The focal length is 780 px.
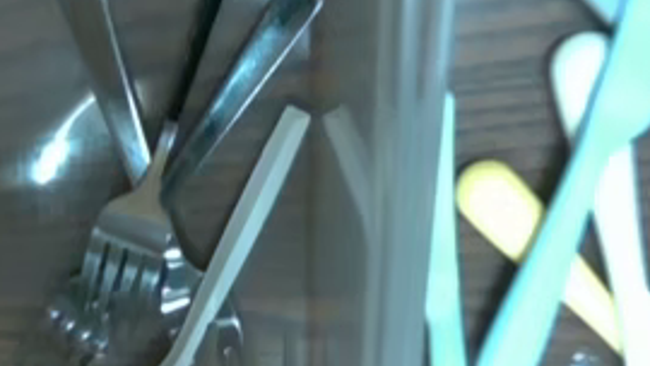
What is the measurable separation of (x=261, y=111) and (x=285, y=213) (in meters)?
0.037

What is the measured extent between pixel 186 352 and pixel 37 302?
58 mm

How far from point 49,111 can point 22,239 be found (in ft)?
0.154

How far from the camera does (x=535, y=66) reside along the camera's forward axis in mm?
276

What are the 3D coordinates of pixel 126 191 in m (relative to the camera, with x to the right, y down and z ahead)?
(-0.071, 0.003, 0.273)

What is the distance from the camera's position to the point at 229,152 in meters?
0.275

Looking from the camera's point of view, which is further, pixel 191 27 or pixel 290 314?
pixel 290 314

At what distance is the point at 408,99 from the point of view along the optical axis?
17.4cm

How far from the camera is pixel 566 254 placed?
11.15 inches

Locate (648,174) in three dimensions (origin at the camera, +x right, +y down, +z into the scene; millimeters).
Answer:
(116, -2, 292)

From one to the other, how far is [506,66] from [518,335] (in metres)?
0.096

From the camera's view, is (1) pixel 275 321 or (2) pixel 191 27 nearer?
(2) pixel 191 27

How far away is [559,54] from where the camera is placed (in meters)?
0.273

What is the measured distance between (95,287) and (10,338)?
0.038m

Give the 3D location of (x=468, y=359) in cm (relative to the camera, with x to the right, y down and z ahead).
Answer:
(5.4, 6.7, 29.6)

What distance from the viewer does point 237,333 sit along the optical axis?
286 millimetres

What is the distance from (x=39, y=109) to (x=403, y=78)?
0.146 meters

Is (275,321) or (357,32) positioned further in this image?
(275,321)

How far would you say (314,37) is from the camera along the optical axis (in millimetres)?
270

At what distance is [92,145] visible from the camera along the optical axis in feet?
0.883

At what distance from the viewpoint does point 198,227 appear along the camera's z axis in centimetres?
27.9
